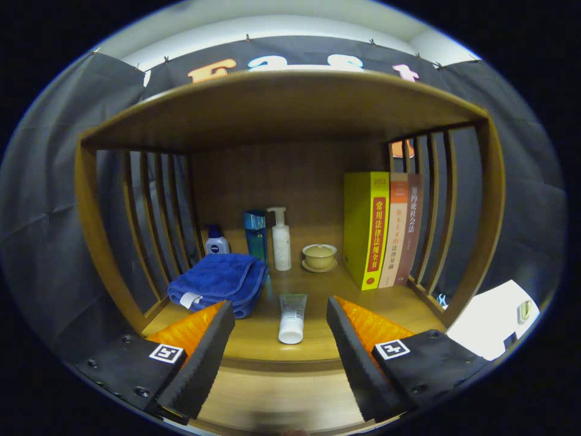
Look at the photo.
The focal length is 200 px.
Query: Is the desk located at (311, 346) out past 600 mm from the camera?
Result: No
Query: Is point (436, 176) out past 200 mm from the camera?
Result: Yes
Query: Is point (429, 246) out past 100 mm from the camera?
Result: Yes
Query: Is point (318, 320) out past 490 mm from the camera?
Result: No
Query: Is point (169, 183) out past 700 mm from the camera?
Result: No
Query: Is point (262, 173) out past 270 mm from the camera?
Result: Yes
